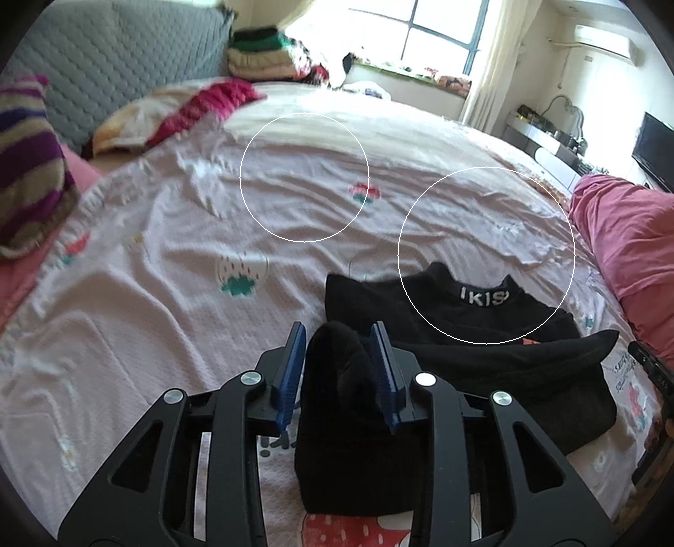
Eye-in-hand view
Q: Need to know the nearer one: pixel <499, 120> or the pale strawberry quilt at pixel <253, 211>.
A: pale strawberry quilt at pixel <253, 211>
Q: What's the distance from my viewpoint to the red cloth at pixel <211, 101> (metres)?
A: 0.599
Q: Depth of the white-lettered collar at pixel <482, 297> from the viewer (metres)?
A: 0.302
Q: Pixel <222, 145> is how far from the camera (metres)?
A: 0.460
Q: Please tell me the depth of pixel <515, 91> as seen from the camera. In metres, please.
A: 1.892
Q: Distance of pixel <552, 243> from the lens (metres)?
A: 0.466
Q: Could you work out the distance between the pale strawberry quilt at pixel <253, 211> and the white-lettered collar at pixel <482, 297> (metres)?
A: 0.334
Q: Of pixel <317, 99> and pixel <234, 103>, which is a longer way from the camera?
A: pixel <317, 99>
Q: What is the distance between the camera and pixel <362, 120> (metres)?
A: 0.838
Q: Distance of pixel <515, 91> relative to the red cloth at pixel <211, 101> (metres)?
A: 3.118
